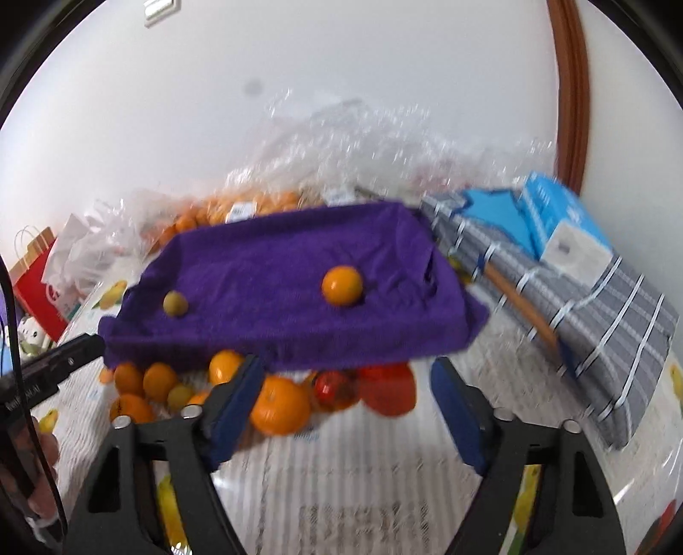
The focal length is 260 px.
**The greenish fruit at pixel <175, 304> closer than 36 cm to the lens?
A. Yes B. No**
A

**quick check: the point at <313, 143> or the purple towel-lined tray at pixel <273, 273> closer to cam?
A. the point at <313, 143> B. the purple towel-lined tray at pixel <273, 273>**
B

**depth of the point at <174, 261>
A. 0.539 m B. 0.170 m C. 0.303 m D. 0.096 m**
C

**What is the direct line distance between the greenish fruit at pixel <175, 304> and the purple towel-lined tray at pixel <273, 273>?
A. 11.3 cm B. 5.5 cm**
A

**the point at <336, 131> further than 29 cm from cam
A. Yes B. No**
A

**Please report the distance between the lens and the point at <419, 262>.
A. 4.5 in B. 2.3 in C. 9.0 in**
C

